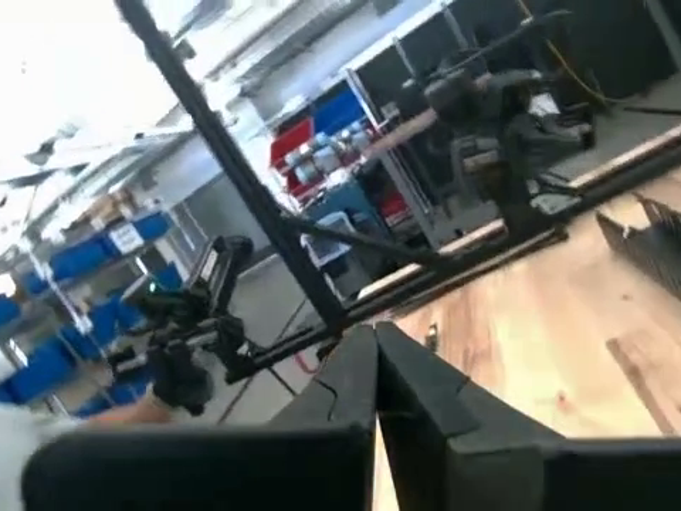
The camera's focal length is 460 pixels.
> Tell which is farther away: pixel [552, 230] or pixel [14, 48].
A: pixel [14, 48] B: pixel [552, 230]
A
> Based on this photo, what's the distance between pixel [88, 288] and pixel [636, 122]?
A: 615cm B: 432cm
B
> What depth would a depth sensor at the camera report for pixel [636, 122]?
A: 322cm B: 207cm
A
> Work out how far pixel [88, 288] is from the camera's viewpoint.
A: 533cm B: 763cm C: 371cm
C
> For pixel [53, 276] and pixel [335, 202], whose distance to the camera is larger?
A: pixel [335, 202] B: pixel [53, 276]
B
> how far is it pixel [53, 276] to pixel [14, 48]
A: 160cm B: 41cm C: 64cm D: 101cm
A
